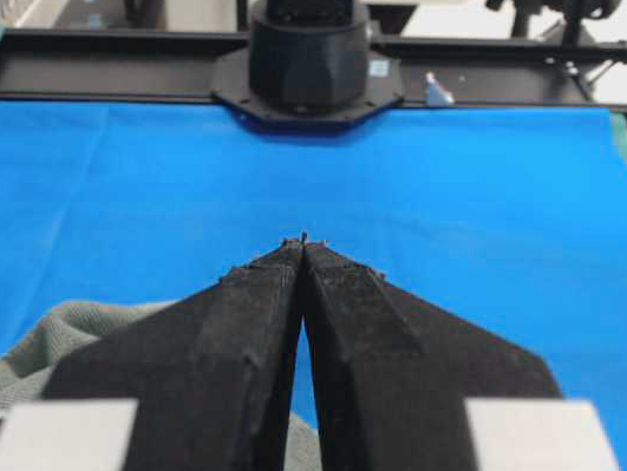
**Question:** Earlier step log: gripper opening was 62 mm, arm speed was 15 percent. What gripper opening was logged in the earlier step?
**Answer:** The gripper opening was logged as 62 mm.

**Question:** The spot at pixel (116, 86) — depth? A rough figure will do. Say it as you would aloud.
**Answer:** Nine hundred five millimetres.

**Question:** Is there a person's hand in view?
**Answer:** No, none visible.

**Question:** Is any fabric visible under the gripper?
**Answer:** Yes, a crumpled grey-green cloth lies partly beneath it.

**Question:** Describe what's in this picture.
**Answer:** A wrist-camera view shows dark gripper fingers over a bright blue surface, with a crumpled grey-green cloth beneath them and a black robot base on a dark rail at the back.

